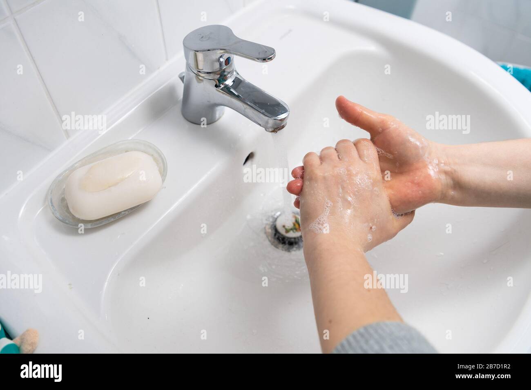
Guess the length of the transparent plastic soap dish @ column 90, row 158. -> It comes to about 11.8 cm.
